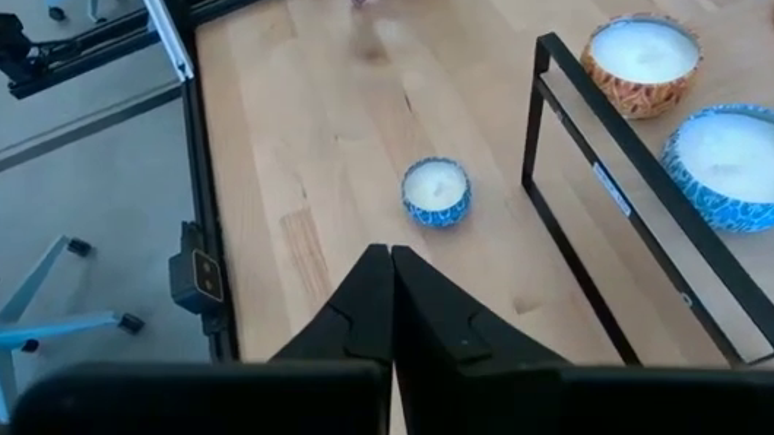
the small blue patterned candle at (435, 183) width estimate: 0.061 m
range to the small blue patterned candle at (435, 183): 0.433 m
